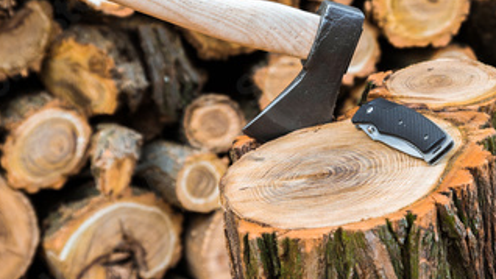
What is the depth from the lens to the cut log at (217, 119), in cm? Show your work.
Edges: (181, 122), (245, 122)
Actual size across the view: about 25.3 cm
Apparent size = 245 - 181 = 64 px
Focal length: about 620 px
Depth = focal length * actual size / apparent size = 620 * 25.3 / 64 = 245.1 cm
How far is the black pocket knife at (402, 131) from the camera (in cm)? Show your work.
Edges: (357, 109), (450, 149)
Actual size across the view: about 22.6 cm
Apparent size = sqrt((450 - 357)^2 + (149 - 109)^2) = 101 px
Depth = focal length * actual size / apparent size = 620 * 22.6 / 101 = 138.7 cm
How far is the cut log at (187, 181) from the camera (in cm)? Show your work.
Edges: (137, 168), (219, 190)
Actual size across the view: about 31.7 cm
Apparent size = sqrt((219 - 137)^2 + (190 - 168)^2) = 85 px
Depth = focal length * actual size / apparent size = 620 * 31.7 / 85 = 231.2 cm
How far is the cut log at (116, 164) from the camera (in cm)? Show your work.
Edges: (113, 123), (113, 197)
Actual size across the view: about 25.7 cm
Apparent size = 197 - 123 = 74 px
Depth = focal length * actual size / apparent size = 620 * 25.7 / 74 = 215.3 cm
